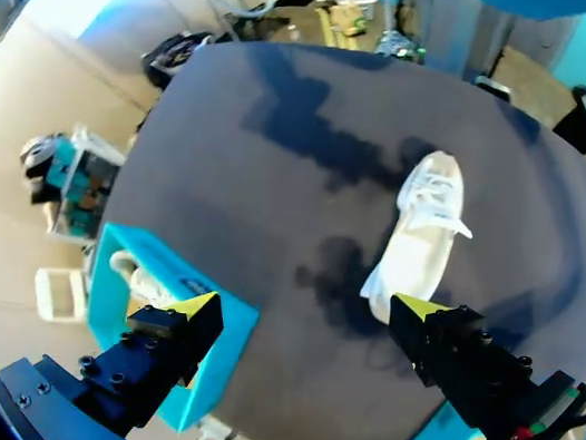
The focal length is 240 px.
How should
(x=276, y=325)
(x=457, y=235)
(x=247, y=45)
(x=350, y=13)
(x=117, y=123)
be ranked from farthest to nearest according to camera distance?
(x=117, y=123) > (x=350, y=13) > (x=247, y=45) > (x=276, y=325) > (x=457, y=235)

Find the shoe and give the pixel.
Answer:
[428, 235]

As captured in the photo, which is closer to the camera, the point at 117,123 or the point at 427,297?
the point at 427,297

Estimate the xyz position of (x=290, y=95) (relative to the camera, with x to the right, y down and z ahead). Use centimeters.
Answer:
(-1.0, -28.6, 49.0)

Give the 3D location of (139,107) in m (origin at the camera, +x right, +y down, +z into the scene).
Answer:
(-1.415, -0.989, 1.633)

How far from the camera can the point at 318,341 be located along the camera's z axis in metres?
0.38

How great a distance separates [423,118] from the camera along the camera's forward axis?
1.282 feet

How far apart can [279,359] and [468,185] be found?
0.48 metres

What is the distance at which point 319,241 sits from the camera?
409 millimetres

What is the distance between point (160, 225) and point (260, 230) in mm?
282

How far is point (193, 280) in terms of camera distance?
408mm

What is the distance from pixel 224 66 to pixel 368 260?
0.67m

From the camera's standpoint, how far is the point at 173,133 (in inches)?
23.02

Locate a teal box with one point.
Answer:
(137, 302)

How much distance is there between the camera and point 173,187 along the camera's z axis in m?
0.54

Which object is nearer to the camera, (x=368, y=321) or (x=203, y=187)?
(x=368, y=321)

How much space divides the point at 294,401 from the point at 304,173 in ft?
1.48

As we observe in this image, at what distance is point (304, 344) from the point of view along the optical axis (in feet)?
1.25

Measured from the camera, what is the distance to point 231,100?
21.27 inches
